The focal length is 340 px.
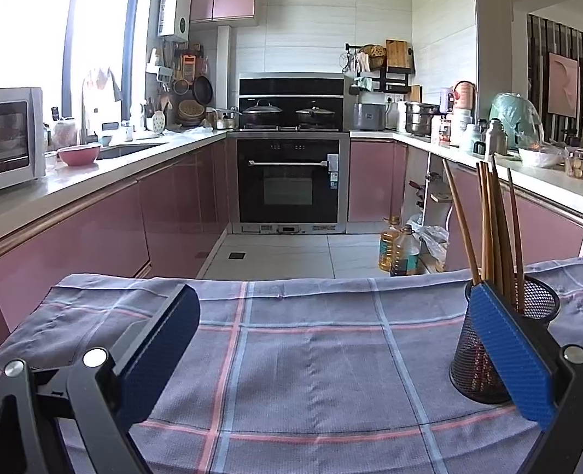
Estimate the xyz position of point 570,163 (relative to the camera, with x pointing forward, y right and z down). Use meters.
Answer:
(0.781, 0.880, -0.204)

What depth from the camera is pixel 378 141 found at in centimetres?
233.1

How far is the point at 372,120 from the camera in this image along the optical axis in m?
2.428

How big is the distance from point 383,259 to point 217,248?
44.83 inches

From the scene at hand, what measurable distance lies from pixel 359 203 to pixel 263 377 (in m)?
2.332

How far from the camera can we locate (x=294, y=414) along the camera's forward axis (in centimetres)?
26.1

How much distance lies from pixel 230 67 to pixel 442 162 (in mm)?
2027

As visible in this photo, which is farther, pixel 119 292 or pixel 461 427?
pixel 119 292

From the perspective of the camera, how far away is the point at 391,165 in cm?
239.5

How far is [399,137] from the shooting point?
2.134 m

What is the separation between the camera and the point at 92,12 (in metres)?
1.424

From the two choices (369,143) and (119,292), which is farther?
(369,143)

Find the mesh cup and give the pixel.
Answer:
(534, 301)

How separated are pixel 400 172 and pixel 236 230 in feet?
4.365

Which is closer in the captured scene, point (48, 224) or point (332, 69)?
point (48, 224)

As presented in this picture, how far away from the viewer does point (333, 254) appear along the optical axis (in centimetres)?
229.4

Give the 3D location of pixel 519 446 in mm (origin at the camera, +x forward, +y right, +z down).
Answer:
(186, 172, 180)

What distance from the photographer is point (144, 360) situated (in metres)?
0.078
